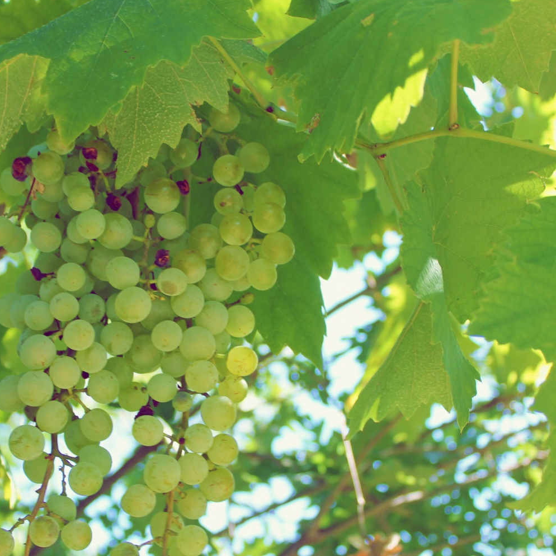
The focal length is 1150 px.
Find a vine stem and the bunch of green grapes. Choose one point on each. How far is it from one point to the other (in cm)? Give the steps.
Vine stem: at (239, 73), depth: about 53.6 cm
Bunch of green grapes: at (133, 343), depth: about 54.7 cm
Difference across the image: about 13.6 cm
Depth difference = 54.7 - 53.6 = 1.1 cm
Total distance = sqrt(difference across the image^2 + depth difference^2) = sqrt(13.6^2 + 1.1^2) = 13.6 cm
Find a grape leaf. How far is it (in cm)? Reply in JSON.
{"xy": [433, 295], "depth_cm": 52.4}
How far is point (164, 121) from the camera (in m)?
0.533
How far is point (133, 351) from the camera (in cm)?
54.5
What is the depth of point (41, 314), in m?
0.531
